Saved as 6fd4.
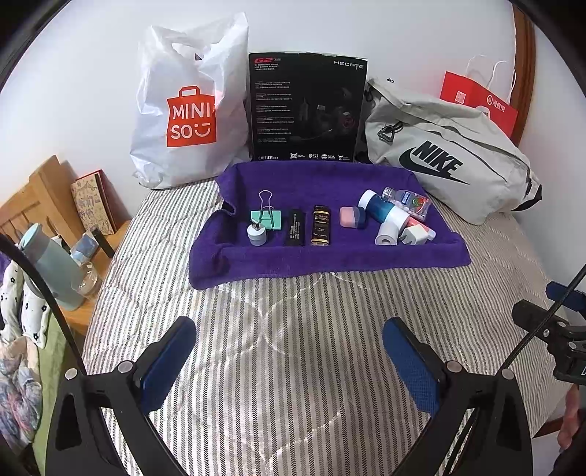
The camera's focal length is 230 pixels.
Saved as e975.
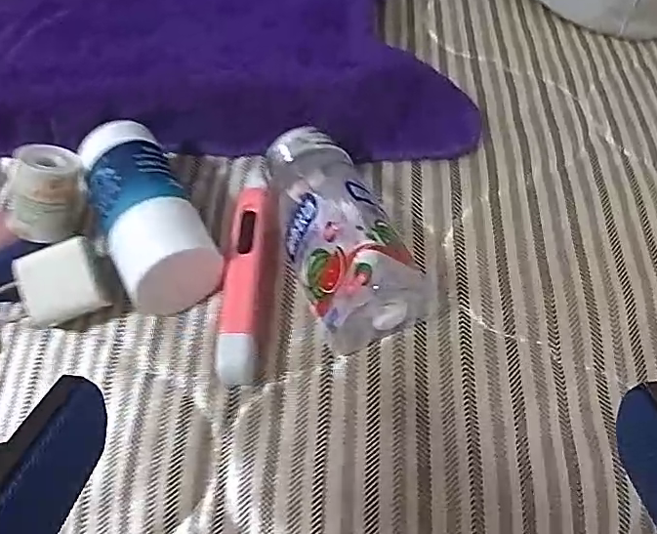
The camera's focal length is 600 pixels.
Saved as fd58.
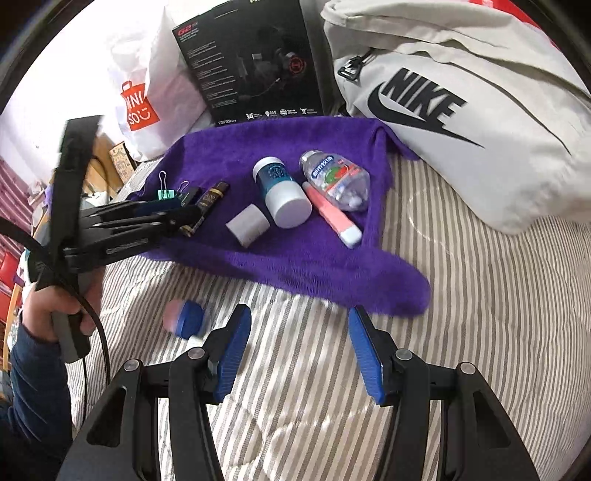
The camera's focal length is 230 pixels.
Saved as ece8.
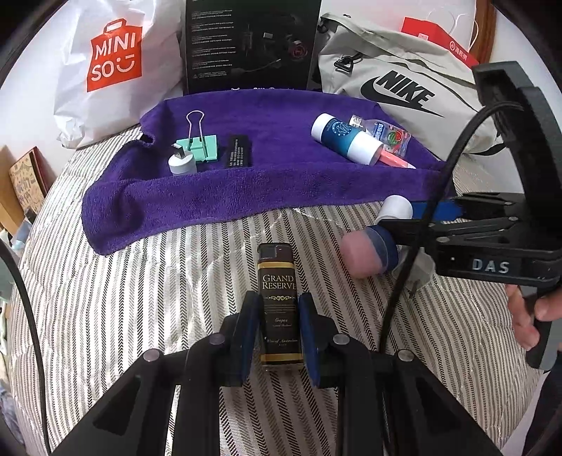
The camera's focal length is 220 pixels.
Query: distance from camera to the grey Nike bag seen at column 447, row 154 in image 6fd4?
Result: 11.9 in.
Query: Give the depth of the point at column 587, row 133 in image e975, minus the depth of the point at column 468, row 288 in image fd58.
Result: 4.0 in.
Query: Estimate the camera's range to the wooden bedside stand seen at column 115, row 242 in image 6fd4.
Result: 21.4 in.
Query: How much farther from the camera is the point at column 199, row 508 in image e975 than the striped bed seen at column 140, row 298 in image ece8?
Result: 2.4 in.
